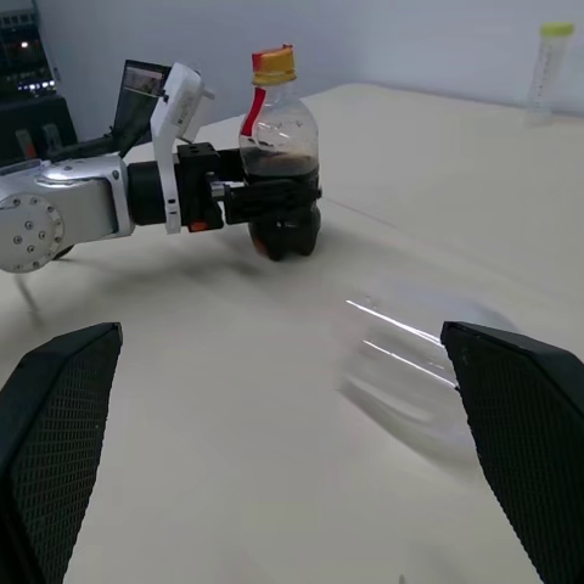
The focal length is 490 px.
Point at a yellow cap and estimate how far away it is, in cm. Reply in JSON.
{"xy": [273, 66], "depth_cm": 34.0}
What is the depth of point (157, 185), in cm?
35.0
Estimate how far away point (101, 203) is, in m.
0.349
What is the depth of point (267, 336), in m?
0.326
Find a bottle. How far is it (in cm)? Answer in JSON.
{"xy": [279, 133], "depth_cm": 35.9}
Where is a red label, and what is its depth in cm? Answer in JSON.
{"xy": [259, 96], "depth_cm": 35.7}
